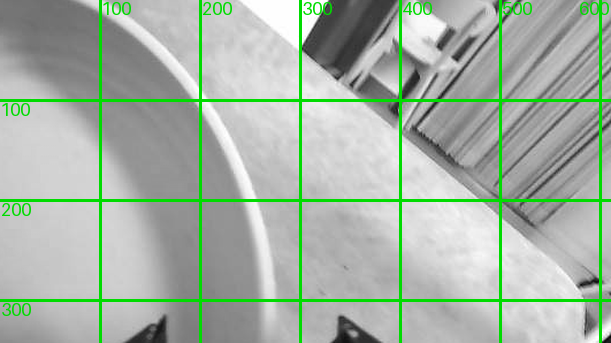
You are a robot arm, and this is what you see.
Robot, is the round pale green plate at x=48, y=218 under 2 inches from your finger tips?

No.

